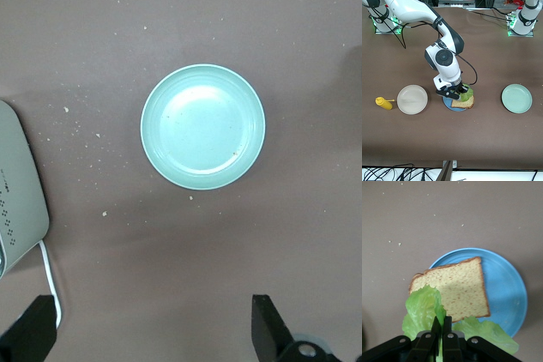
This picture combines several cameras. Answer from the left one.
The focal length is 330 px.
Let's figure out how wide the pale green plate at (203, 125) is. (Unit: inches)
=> 7.9 inches
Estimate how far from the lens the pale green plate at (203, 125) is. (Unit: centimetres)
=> 54.6 centimetres
